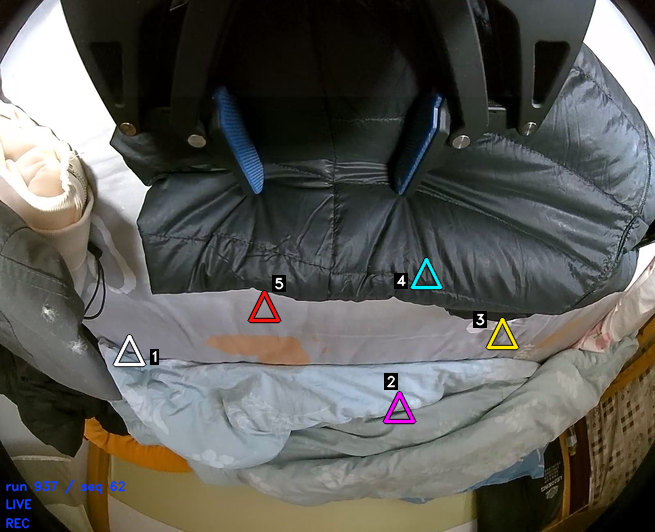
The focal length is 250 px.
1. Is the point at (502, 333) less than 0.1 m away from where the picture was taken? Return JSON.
{"result": false}
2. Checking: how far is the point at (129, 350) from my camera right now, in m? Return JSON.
{"result_m": 0.33}
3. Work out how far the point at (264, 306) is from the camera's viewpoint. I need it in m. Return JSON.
{"result_m": 0.22}
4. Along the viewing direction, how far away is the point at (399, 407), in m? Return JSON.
{"result_m": 0.33}
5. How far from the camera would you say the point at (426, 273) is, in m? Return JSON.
{"result_m": 0.12}
